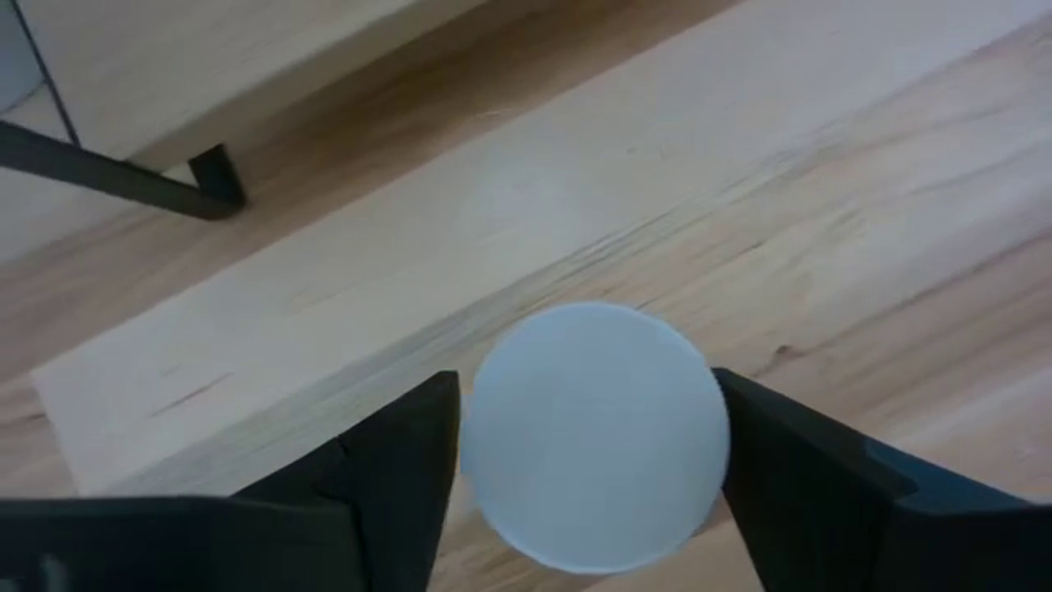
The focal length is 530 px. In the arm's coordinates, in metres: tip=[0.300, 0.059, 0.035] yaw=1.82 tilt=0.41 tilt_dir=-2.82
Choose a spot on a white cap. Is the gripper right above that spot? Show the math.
White cap: at (592, 434)
Where the gripper would land: (580, 394)
Gap right in the picture ≈ 0.002 m
Gap up in the picture ≈ -0.006 m
Picture right, in the arm's axes = (cos(yaw), sin(yaw)) = (cos(1.82), sin(1.82)) = (-0.247, 0.969)
Picture up, in the arm's axes = (-sin(yaw), cos(yaw)) = (-0.969, -0.247)
Move = gap right * picture right + gap up * picture up = 0.002 * (-0.247, 0.969) + (-0.006) * (-0.969, -0.247) = (0.005, 0.003) m
New position = tip + move = (0.300, 0.059) + (0.005, 0.003) = (0.305, 0.062) m
Length of the move = sqrt(0.005^2 + 0.003^2) = 0.006 m
Lined up (within 0.02 m)? 0.006 < 0.02, so yes
